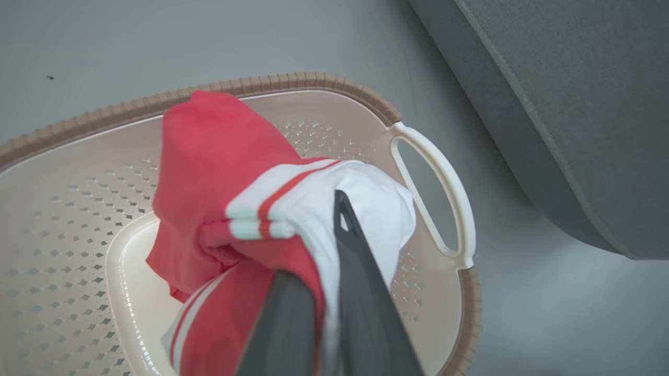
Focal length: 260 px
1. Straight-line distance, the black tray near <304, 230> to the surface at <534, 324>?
Can't see any black tray.
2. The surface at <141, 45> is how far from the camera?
326 mm.
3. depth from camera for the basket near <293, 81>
187 mm.
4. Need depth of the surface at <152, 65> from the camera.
323 mm.
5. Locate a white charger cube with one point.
No white charger cube in this image.
